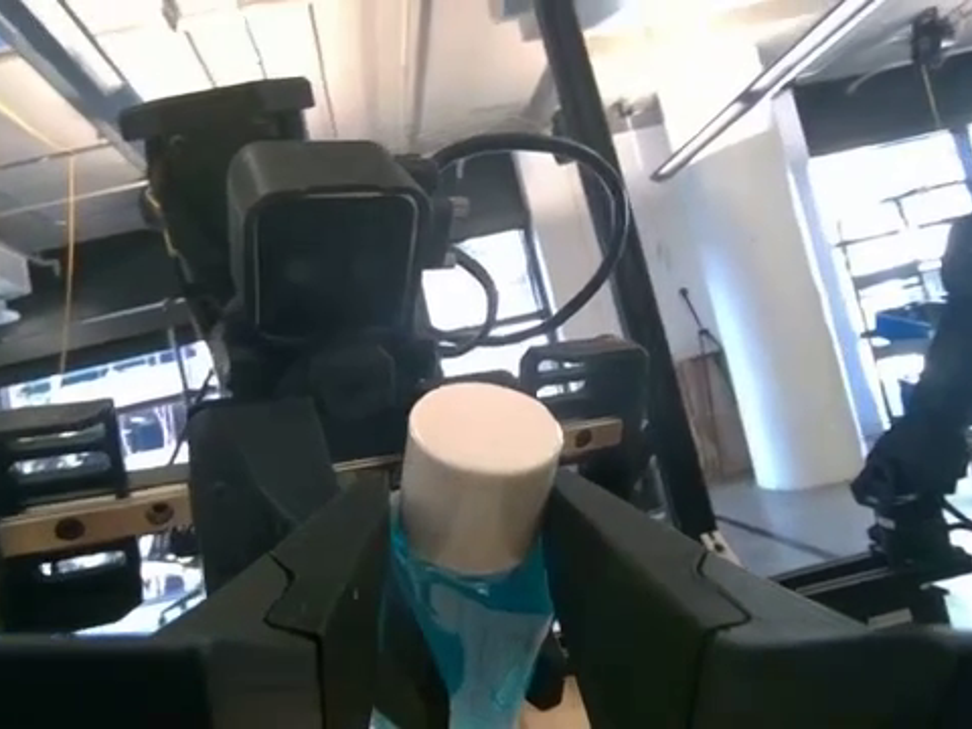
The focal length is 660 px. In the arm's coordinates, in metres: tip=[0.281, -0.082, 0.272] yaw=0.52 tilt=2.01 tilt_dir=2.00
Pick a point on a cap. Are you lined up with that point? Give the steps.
Cap: pixel (480, 478)
Going straight down, the gripper lands at: (507, 656)
Gap right in the image ~ 0.000 m
Gap up in the image ~ -0.023 m, after correcting for the viewing angle (in raw pixels, the point is above the landing spot)
Image right, in the arm's axes = (cos(yaw), sin(yaw)) = (cos(0.52), sin(0.52)) = (0.868, 0.497)
Image up, in the arm's axes = (-sin(yaw), cos(yaw)) = (-0.497, 0.868)
Move = gap right * image right + gap up * image up = 0.000 * (0.868, 0.497) + (-0.023) * (-0.497, 0.868) = (0.011, -0.020) m
Target = tip + move = (0.281, -0.082) + (0.011, -0.020) = (0.292, -0.102) m
Length of the move = sqrt(0.011**2 + (-0.020)**2) = 0.023 m
Lined up (within 0.02 m)? 0.023 >= 0.02, so no
